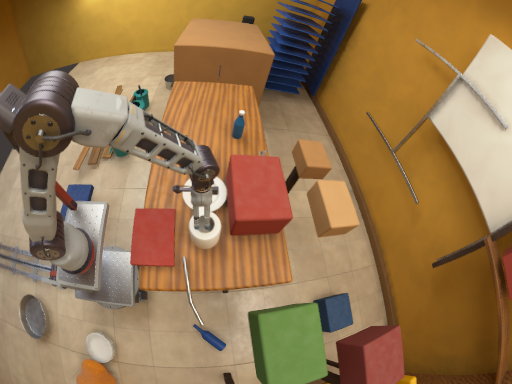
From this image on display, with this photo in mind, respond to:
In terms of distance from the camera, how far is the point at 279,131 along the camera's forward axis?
2608 millimetres

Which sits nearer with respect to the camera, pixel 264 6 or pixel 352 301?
pixel 352 301

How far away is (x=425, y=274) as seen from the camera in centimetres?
130.4

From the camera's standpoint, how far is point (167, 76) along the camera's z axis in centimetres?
257.5

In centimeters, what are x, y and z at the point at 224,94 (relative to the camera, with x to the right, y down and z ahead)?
(-25.7, -79.7, 151.3)

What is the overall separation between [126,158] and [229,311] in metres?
1.837

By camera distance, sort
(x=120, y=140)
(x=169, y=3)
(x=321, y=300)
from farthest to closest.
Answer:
(x=169, y=3) > (x=321, y=300) > (x=120, y=140)

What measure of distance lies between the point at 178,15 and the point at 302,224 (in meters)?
4.312

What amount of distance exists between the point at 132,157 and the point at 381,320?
3.224 metres

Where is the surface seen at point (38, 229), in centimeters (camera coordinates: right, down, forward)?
(-50.8, 8.8, 27.0)

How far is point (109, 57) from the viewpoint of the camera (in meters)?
2.952

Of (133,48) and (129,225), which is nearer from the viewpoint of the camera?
(129,225)

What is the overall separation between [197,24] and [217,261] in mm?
2626

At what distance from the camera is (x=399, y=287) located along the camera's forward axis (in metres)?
1.578

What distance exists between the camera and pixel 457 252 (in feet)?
2.840

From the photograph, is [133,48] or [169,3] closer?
[169,3]

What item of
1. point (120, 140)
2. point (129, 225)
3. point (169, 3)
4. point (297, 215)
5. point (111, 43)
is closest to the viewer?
point (120, 140)

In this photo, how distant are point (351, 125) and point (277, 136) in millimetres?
1028

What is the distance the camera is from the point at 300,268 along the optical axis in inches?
68.03

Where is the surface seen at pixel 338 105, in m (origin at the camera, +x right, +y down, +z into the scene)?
(1.223, -1.283, 2.649)

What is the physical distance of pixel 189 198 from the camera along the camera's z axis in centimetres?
97.6

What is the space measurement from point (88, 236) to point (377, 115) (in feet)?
8.741

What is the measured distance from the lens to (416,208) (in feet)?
4.918
